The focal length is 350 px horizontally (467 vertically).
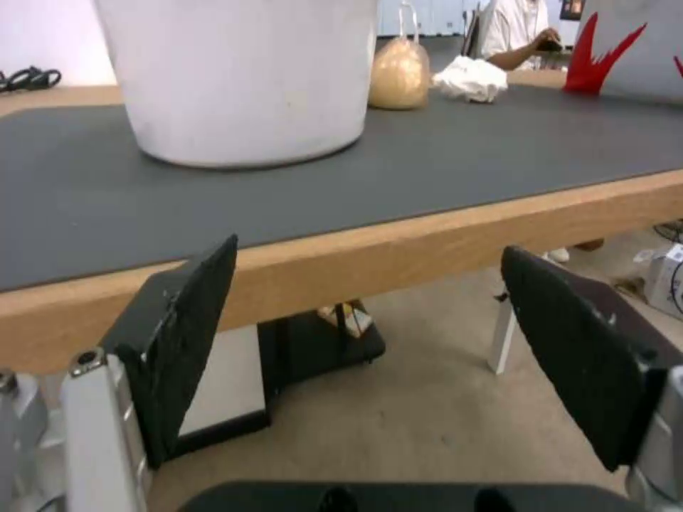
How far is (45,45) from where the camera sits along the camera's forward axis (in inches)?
24.52

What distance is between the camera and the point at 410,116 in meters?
0.39

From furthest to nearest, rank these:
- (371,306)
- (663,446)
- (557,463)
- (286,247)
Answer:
(371,306) > (557,463) > (286,247) > (663,446)

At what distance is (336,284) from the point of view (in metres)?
0.18

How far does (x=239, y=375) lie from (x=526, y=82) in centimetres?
89.3

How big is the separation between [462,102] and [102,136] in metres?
0.42

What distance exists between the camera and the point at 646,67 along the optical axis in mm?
464

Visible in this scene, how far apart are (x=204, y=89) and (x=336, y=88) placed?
0.09 metres

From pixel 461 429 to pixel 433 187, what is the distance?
99.1cm

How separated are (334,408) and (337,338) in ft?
0.66

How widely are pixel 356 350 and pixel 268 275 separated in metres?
1.08

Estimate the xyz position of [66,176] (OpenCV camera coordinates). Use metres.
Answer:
(-0.194, -0.043, 0.242)

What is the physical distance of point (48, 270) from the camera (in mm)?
153

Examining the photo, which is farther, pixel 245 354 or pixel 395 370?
pixel 395 370

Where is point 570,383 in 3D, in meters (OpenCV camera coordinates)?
(0.062, 0.025, 0.092)

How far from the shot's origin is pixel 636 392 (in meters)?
0.07

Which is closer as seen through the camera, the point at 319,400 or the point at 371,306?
the point at 319,400

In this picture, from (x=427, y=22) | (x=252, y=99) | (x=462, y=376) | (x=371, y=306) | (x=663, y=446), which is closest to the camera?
(x=663, y=446)

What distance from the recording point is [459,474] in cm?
95.6

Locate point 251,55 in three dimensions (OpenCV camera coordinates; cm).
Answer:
(-5.4, -9.2, 20.8)

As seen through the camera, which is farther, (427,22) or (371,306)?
(427,22)

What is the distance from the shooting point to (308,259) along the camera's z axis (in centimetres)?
17.2

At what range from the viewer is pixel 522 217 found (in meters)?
0.20
